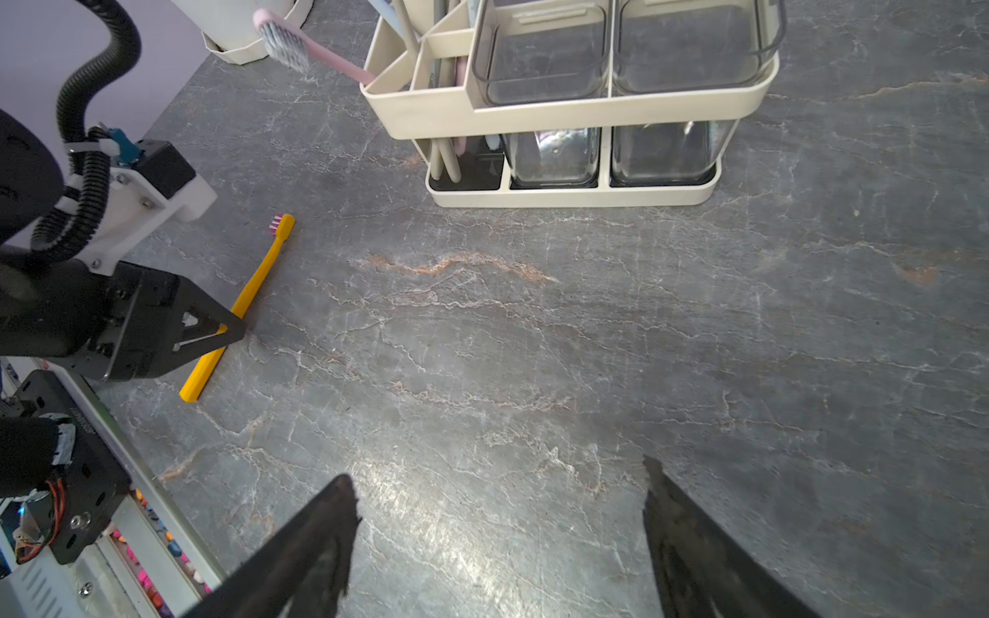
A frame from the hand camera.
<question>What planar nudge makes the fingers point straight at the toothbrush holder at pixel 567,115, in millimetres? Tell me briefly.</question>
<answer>It needs 39 mm right and 88 mm up.</answer>
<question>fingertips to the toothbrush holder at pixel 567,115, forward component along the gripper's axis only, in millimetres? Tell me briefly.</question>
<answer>About 161 mm.</answer>
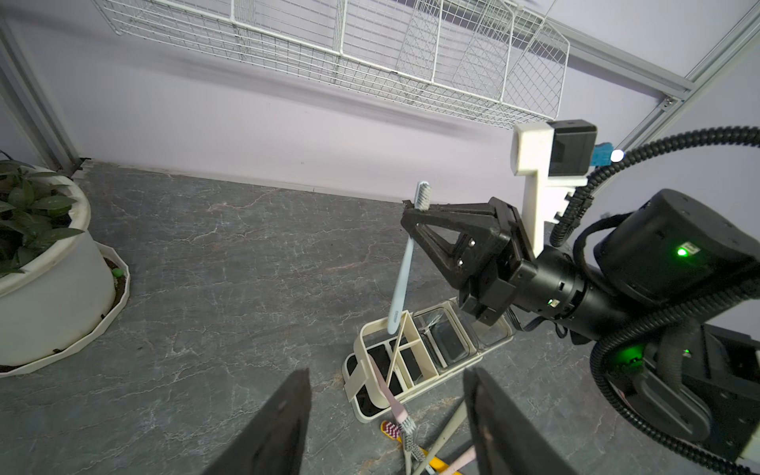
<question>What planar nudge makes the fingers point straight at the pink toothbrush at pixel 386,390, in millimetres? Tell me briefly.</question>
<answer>It needs 4 mm right and 161 mm down.</answer>
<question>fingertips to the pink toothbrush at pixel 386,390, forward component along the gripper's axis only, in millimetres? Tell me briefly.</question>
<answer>About 108 mm.</answer>
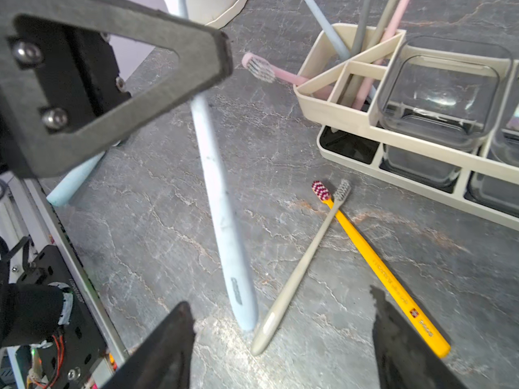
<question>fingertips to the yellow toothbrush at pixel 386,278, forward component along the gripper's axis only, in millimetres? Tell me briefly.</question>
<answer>About 118 mm.</answer>
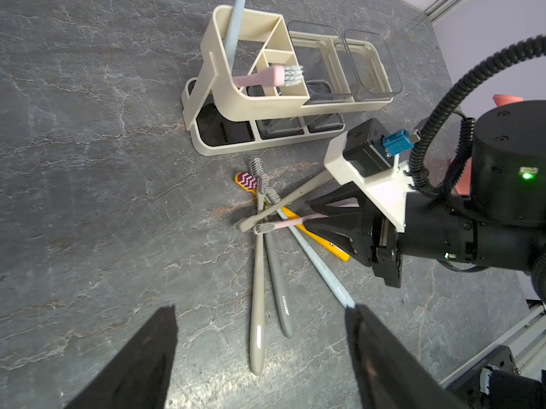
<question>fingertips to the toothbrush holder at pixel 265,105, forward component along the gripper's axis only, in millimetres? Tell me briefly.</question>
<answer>About 151 mm.</answer>
